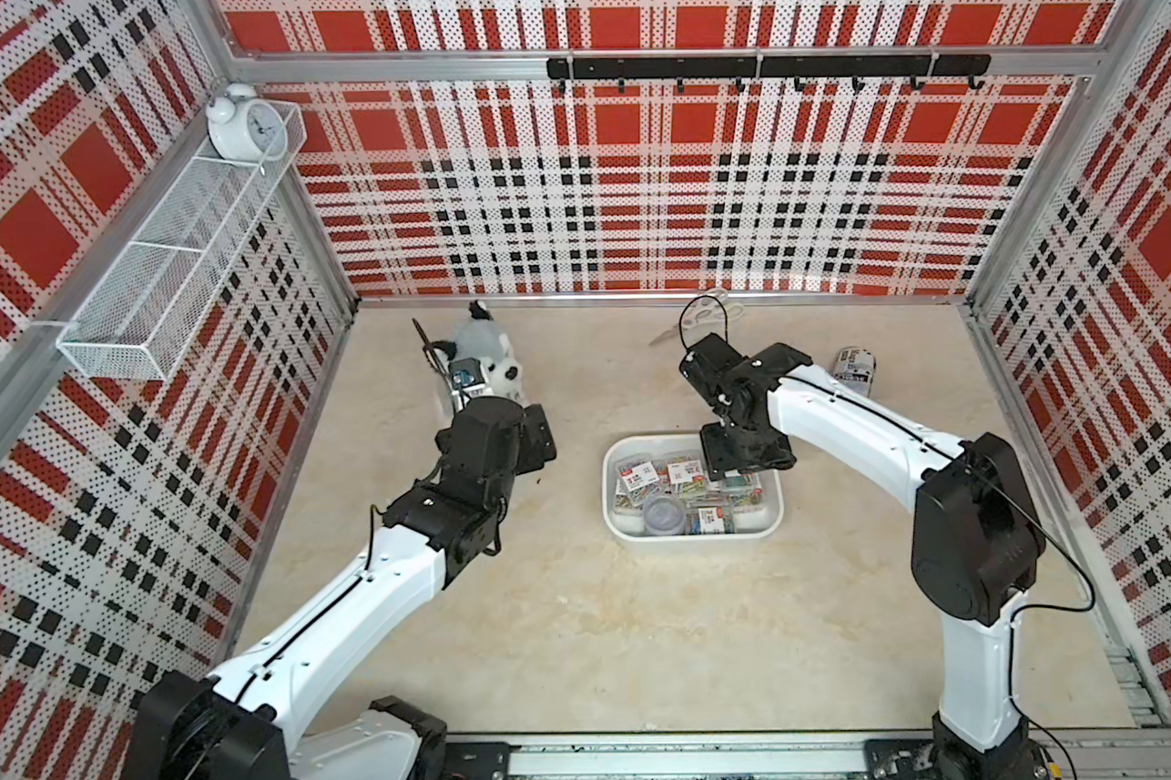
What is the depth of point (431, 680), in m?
0.828
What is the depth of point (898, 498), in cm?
55.6
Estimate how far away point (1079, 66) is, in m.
0.915
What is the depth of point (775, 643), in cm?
85.6
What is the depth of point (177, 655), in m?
0.816
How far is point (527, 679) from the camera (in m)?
0.823
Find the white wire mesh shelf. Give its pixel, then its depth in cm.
(141, 323), 69.5 cm
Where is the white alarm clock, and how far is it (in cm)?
(241, 127), 81.1 cm
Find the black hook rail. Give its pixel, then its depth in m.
(736, 68), 0.904 m
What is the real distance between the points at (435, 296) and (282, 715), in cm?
94.5
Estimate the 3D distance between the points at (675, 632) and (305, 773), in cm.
47.3
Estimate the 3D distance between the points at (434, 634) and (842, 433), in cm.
58.8
